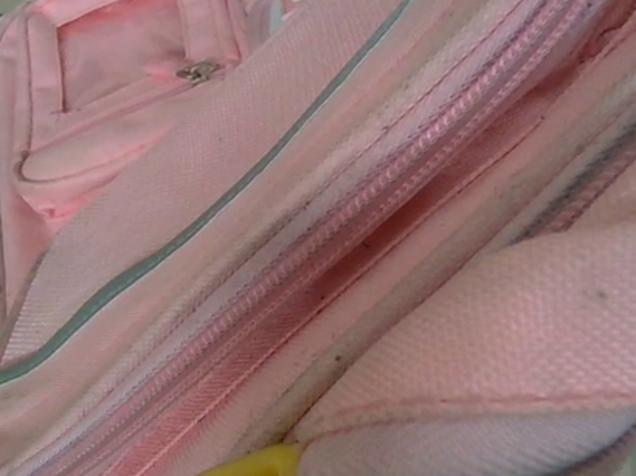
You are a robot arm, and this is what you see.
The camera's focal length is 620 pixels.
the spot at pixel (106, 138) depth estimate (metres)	0.299
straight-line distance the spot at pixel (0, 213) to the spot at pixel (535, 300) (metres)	0.287
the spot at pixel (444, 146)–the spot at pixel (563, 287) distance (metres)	0.043
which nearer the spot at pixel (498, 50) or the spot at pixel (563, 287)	spot at pixel (563, 287)
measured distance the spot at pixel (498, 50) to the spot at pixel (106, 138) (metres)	0.237
